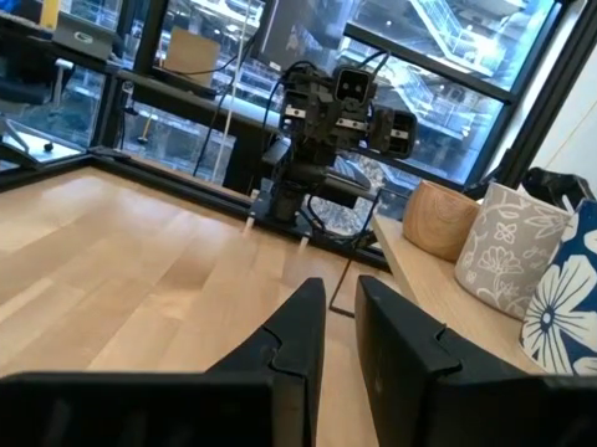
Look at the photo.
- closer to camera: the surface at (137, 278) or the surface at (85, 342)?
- The surface at (85, 342)
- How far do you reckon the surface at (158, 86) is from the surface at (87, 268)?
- 80 centimetres
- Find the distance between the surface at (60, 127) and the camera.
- 307 centimetres
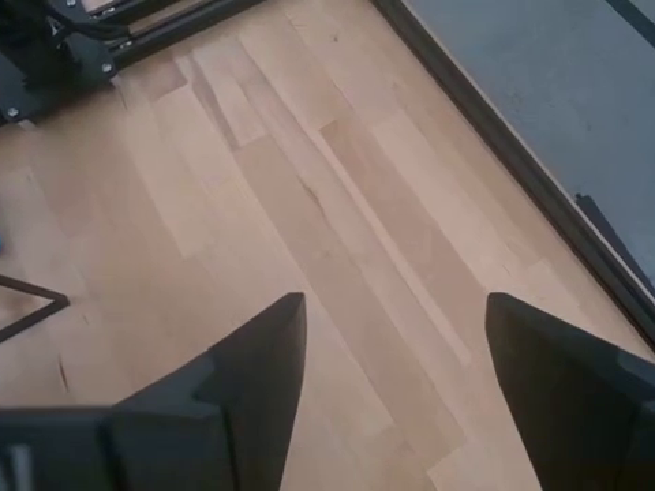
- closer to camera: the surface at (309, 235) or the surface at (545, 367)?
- The surface at (545, 367)
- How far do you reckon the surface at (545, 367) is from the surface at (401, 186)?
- 40 centimetres
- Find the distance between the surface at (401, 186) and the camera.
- 47 centimetres
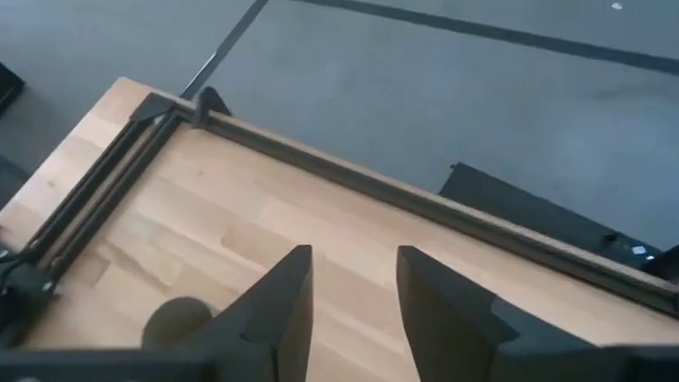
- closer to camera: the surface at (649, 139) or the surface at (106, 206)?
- The surface at (106, 206)
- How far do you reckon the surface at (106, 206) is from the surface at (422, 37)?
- 166 centimetres
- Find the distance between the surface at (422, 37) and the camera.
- 188 centimetres
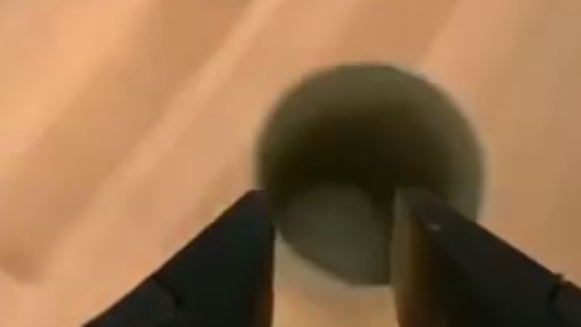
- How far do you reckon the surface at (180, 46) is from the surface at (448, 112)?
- 18 centimetres
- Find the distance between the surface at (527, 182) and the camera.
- 37 centimetres
